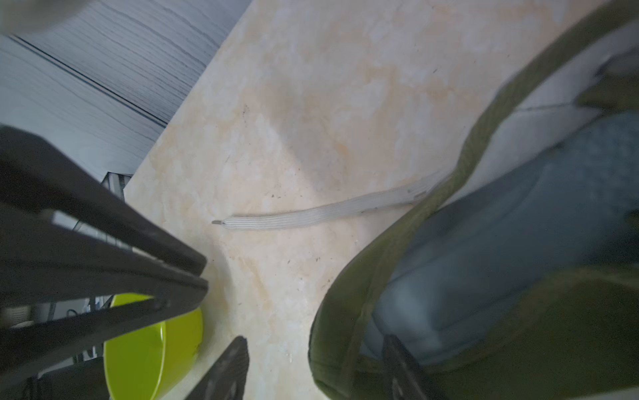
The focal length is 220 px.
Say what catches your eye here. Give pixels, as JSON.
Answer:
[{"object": "shoe", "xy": [346, 311]}, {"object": "insole", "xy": [501, 243]}]

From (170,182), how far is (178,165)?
27 millimetres

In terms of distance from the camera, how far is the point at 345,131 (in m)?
0.185

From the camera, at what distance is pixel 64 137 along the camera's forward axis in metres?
0.335

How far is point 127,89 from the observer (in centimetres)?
32.5

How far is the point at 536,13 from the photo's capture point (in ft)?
0.431

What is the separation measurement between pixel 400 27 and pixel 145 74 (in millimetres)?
347

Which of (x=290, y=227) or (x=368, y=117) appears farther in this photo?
(x=290, y=227)

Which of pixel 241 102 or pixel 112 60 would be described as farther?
pixel 112 60

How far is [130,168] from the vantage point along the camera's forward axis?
0.414m

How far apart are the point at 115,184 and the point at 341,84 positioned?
0.435 metres

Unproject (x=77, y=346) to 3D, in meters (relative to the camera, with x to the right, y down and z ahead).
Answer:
(-0.080, 0.042, 0.075)

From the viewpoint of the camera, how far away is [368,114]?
17.7 cm

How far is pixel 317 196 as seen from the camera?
191 millimetres

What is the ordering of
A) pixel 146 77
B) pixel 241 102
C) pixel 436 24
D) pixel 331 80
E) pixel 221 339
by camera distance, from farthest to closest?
pixel 146 77, pixel 241 102, pixel 221 339, pixel 331 80, pixel 436 24

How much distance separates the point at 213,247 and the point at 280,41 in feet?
0.730

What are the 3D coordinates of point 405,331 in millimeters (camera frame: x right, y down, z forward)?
(54, 69, 136)

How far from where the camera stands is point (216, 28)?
317 millimetres
